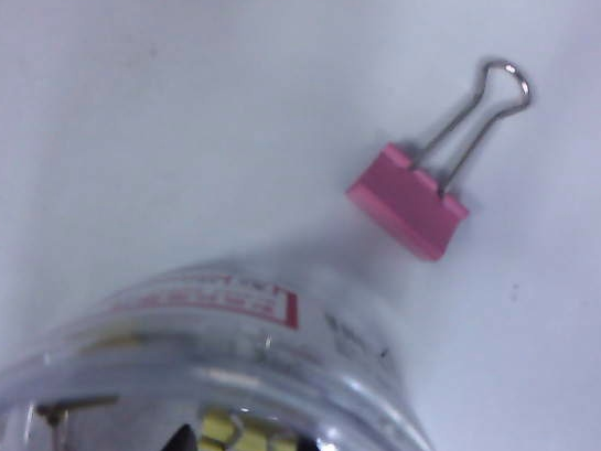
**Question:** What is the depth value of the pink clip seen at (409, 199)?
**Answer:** 11.7 cm

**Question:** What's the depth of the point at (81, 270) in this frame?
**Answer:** 12.3 cm

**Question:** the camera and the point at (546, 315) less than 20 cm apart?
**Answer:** yep

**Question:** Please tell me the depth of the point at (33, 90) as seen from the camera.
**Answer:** 11.9 cm

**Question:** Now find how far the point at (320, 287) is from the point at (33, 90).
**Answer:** 8.3 cm

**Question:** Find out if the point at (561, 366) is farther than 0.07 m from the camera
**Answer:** yep

